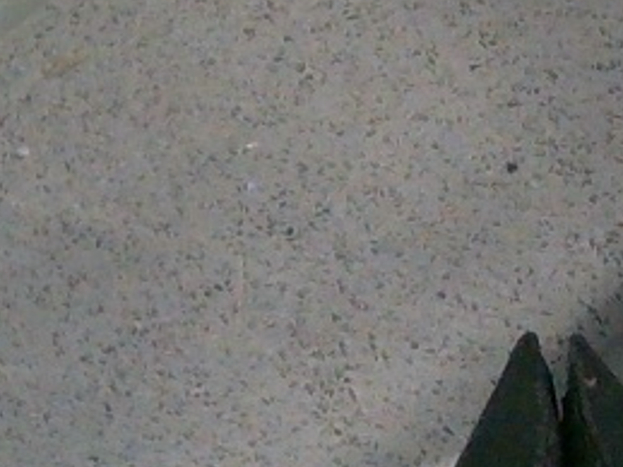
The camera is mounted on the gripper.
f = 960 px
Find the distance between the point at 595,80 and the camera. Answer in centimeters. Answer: 28
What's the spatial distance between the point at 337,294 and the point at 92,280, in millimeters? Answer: 89
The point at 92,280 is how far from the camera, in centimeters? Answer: 34
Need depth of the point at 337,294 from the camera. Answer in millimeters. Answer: 305
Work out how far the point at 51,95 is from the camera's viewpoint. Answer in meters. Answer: 0.36
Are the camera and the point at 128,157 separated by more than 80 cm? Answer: No.
